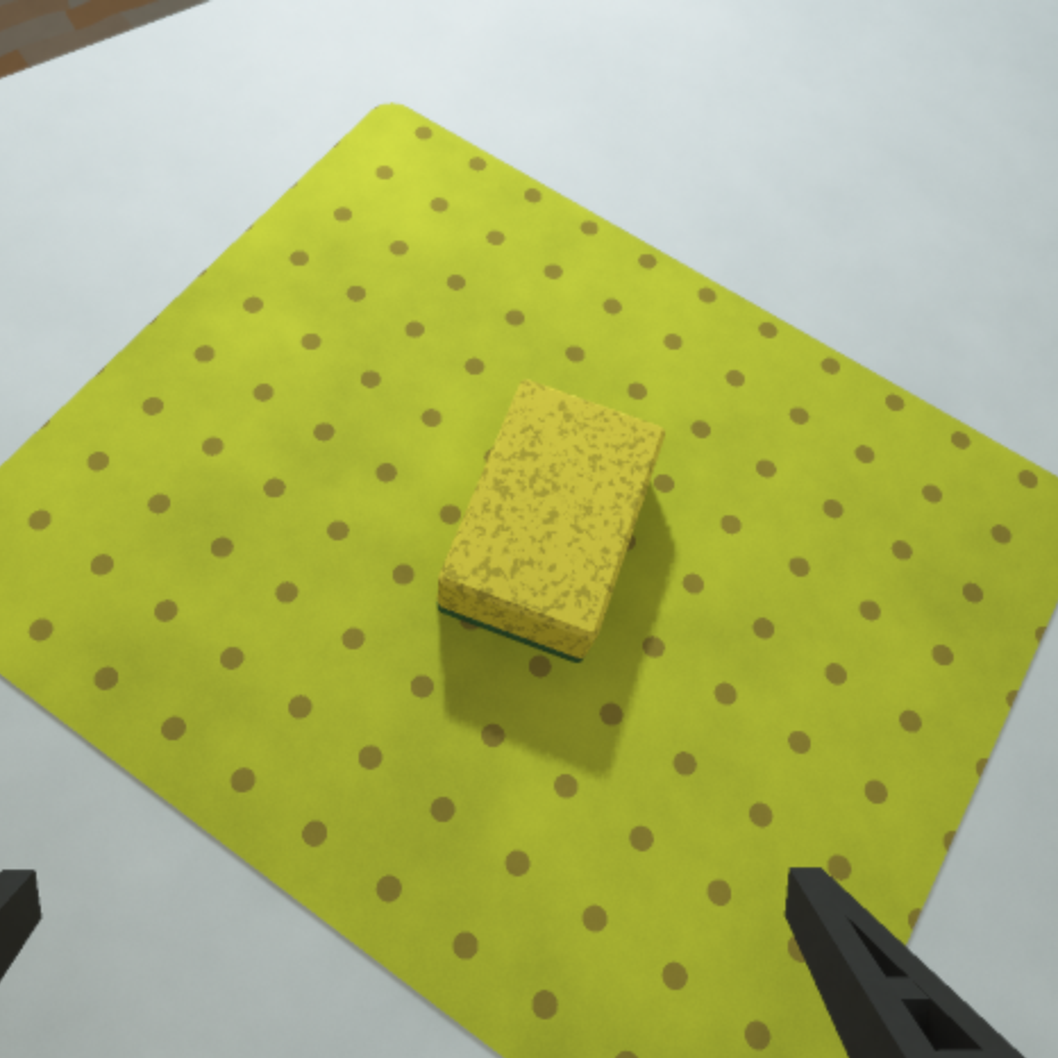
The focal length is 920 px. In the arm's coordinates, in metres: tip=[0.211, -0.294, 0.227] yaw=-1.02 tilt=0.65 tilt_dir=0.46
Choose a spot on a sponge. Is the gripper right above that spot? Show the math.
Sponge: pixel (550, 521)
Going straight down, the gripper lands at: (415, 915)
Offset right in the image ≈ 0.044 m
Offset up in the image ≈ 0.128 m
Image right, in the arm's axes = (cos(yaw), sin(yaw)) = (cos(-1.02), sin(-1.02)) = (0.523, -0.852)
Image up, in the arm's axes = (-sin(yaw), cos(yaw)) = (0.852, 0.523)
Move = offset right × image right + offset up × image up = 0.044 × (0.523, -0.852) + 0.128 × (0.852, 0.523) = (0.132, 0.029) m
Goal = tip + move = (0.211, -0.294) + (0.132, 0.029) = (0.343, -0.265) m
Distance to move = √(0.132² + 0.029²) = 0.135 m
Lined up (within 0.02 m)? 0.135 ≥ 0.02, so no
